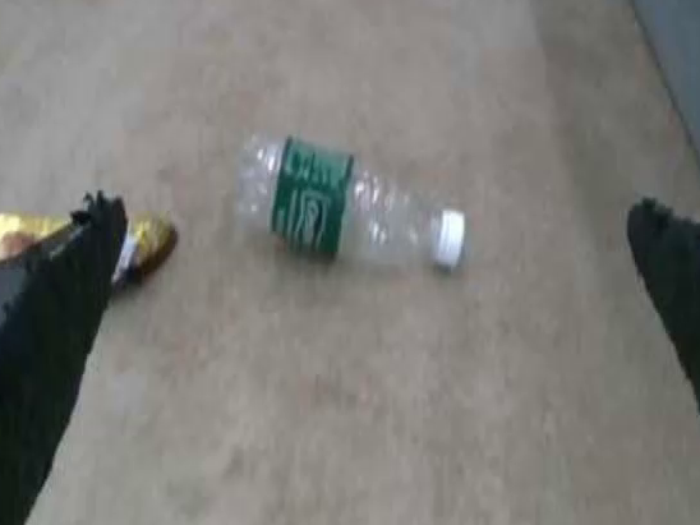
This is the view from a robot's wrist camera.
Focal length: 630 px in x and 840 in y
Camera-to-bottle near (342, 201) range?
18.1 inches.
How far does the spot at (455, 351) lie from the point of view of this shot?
17.7 inches.
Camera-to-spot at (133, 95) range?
25.0 inches.
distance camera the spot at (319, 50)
27.6 inches.
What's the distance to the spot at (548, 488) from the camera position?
15.3 inches.
